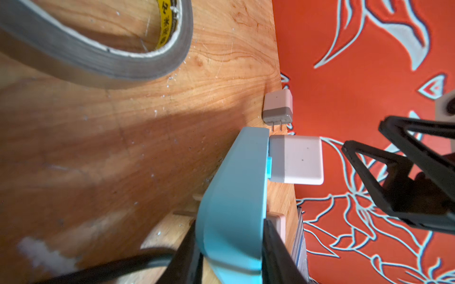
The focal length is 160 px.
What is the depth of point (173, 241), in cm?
10.5
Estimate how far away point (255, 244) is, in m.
0.070
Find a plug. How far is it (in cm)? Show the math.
Position in the image: (295, 159)
Opposite edges: (271, 159), (322, 160)
Span in pixels = sqrt((322 - 271)^2 + (160 - 159)^2) = 51 px
True span ≈ 5.2 cm
Depth = focal length * true span / span in pixels = 160 * 5.2 / 51 = 16.3 cm
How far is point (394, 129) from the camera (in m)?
0.175
